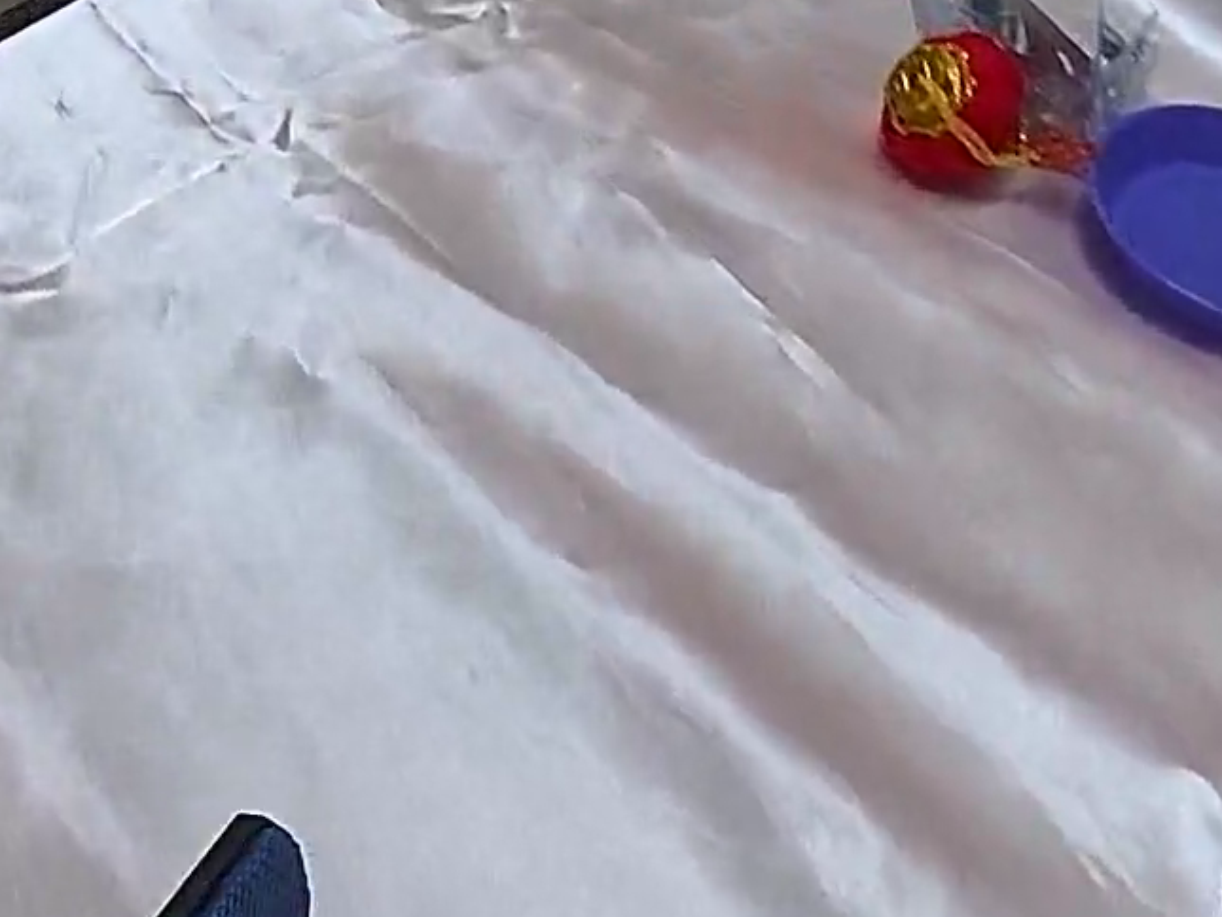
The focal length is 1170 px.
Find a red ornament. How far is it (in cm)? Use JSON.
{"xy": [957, 95], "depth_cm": 25.1}
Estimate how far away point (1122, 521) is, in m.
0.21
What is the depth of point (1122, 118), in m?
0.27
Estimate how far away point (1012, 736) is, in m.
0.19
